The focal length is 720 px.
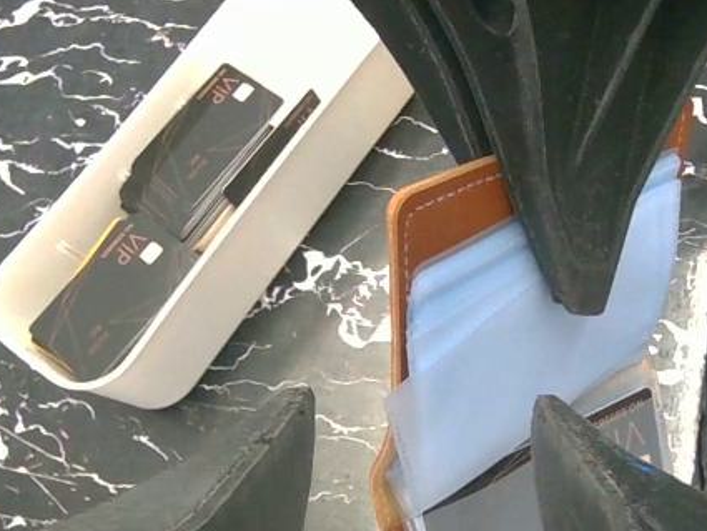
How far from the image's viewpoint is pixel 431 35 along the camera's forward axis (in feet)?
0.455

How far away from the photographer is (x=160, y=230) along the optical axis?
421mm

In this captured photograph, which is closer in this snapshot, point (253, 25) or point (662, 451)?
point (662, 451)

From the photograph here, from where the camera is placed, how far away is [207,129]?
1.473ft

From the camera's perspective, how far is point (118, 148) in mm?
441

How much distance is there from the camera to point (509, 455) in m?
0.181

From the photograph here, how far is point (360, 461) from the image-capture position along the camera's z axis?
1.350 feet

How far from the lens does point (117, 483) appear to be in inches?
17.31

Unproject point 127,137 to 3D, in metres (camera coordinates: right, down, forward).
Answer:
(-0.131, -0.074, 0.444)

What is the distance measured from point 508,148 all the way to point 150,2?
1.660 ft

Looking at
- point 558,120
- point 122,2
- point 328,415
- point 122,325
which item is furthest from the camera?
point 122,2

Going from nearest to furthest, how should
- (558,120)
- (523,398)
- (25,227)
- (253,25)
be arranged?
(558,120) < (523,398) < (253,25) < (25,227)

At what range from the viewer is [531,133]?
0.140 meters

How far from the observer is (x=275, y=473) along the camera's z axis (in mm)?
108

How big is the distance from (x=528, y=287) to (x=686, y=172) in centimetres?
32.5

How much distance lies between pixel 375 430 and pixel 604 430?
22.7cm

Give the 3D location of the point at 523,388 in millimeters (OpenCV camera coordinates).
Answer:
(42, 30, 173)

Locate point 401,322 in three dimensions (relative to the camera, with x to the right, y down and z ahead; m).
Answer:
(0.010, 0.012, 0.147)

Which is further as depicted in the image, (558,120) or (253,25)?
(253,25)

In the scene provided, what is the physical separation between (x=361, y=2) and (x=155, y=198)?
31.7 cm

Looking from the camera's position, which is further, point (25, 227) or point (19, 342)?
point (25, 227)

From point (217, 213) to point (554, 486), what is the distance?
1.141 feet

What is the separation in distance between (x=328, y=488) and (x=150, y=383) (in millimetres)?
115
